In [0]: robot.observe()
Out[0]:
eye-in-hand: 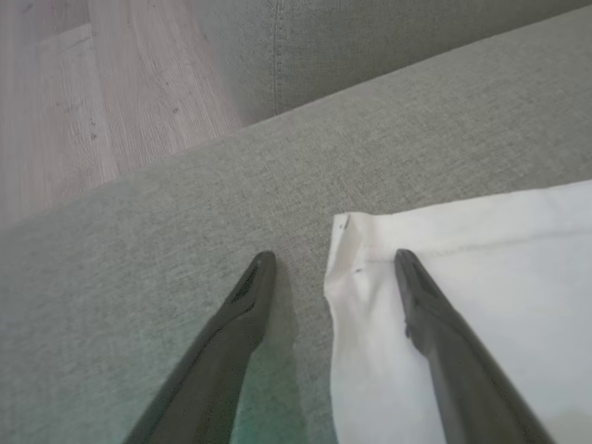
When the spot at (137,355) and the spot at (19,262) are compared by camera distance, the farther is the spot at (19,262).
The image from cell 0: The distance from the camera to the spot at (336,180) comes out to 0.117 m.
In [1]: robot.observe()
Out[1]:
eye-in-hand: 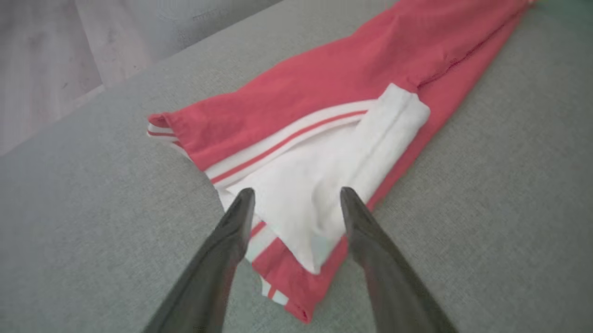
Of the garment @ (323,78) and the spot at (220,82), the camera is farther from the spot at (220,82).
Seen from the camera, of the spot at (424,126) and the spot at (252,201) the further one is the spot at (424,126).
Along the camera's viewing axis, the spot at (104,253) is 0.155 m out.
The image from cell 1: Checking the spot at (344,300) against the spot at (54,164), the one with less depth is the spot at (344,300).
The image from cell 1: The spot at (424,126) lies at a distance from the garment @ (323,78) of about 0.082 m.
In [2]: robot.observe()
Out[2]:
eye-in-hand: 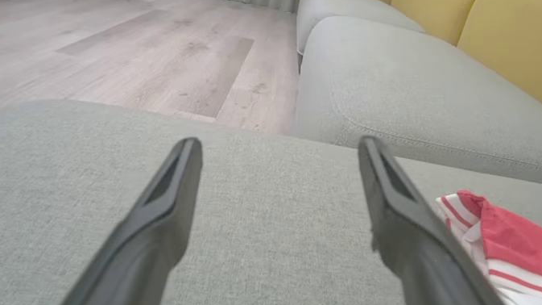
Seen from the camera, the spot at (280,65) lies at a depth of 1.992 m.
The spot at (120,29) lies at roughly 2.015 m from the camera.
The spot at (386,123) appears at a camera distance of 0.628 m.
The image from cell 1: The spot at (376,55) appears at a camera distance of 0.172 m.
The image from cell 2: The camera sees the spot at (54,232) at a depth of 0.252 m.
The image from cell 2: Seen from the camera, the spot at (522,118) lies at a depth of 0.709 m.
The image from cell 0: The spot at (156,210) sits 0.123 m from the camera.
